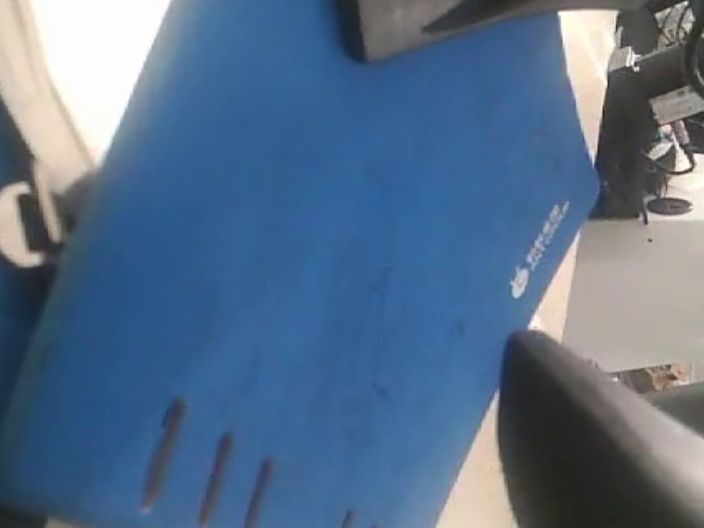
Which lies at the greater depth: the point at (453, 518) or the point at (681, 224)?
The point at (681, 224).
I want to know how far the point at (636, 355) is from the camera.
About 1.46m.
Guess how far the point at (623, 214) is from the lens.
About 1.40m.
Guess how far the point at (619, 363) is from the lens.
About 1.49m.
